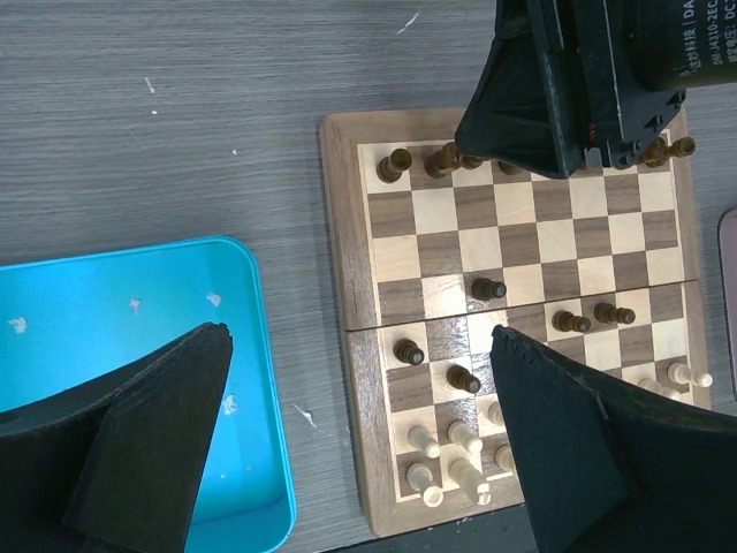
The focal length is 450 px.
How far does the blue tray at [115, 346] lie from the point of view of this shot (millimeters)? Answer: That's 286 mm.
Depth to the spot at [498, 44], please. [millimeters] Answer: 182 mm from the camera.
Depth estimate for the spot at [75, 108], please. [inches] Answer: 11.1 in from the camera.
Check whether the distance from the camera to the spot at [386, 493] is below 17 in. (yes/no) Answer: Yes
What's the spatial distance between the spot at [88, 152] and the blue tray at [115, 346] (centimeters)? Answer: I'd say 12.4 cm.
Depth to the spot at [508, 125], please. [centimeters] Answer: I'd estimate 21.4 cm.
